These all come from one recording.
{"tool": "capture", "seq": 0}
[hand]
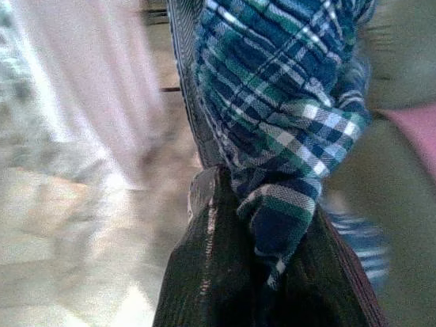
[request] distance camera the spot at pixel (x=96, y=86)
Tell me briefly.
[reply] Roughly 0.837 metres from the viewpoint.
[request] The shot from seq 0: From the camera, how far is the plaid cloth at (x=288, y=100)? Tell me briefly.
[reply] 0.067 metres or so.
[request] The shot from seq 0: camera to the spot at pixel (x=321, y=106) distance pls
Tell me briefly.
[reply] Maybe 0.065 metres.
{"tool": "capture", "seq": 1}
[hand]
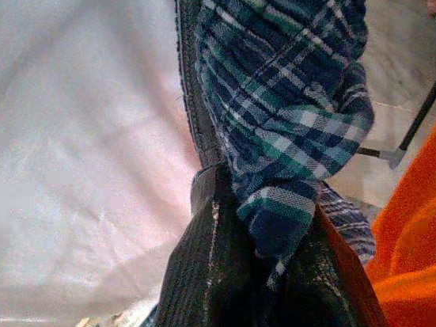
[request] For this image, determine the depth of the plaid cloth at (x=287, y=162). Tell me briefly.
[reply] The camera is 0.063 metres from the plaid cloth at (x=287, y=162).
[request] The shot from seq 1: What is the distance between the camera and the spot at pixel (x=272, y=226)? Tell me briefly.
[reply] It's about 0.061 metres away.
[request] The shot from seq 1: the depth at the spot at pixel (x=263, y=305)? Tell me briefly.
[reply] It's roughly 0.062 metres from the lens.
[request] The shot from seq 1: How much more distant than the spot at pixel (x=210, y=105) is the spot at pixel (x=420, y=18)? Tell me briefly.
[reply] About 0.826 metres.
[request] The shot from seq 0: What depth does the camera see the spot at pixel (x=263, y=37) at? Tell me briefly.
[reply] 0.066 metres, roughly.
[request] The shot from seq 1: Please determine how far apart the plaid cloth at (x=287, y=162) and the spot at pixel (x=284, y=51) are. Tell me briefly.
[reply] Best guess: 0.023 metres.
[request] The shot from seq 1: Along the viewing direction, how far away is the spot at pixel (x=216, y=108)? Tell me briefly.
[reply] Estimated at 0.073 metres.
